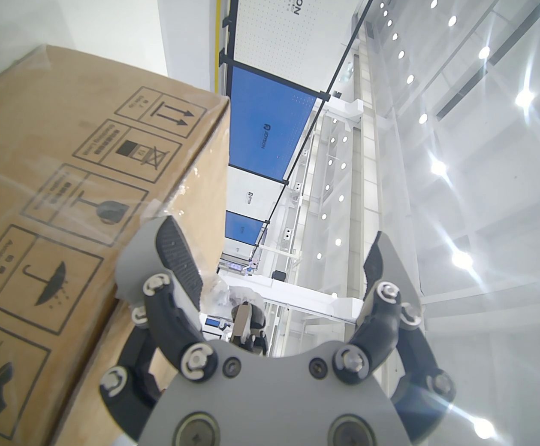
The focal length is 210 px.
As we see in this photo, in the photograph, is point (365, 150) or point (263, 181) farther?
point (365, 150)

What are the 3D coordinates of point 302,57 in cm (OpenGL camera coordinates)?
(29.1, 150.2, -179.9)

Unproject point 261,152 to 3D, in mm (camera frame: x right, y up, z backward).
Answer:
(-109, 971, -2806)

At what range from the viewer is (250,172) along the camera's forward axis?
10.412 ft

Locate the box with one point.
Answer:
[103, 167]

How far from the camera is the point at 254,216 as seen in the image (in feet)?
13.527

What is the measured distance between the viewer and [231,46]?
1864mm

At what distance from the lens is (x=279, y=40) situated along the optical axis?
1737 mm

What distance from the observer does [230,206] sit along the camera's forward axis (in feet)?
13.231

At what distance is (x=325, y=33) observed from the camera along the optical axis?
1605 millimetres

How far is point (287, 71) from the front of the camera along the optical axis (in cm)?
193.0

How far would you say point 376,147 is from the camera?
326.72 inches

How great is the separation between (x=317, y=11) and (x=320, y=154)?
822.5cm

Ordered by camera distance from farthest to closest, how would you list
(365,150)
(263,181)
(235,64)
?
(365,150), (263,181), (235,64)

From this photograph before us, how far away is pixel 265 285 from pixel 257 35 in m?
5.550

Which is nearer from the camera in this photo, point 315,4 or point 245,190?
point 315,4

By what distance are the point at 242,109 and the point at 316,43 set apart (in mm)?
1018

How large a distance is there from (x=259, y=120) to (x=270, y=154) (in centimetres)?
49.1
